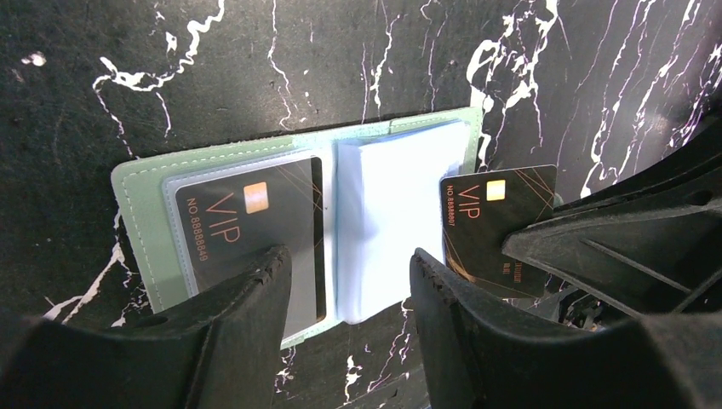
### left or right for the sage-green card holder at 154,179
left

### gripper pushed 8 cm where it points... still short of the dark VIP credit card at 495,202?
no

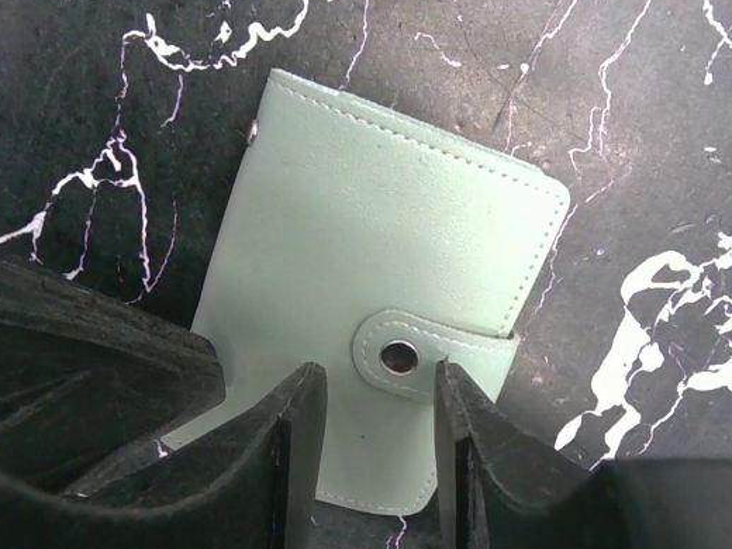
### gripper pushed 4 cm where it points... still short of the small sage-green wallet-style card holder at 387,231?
no

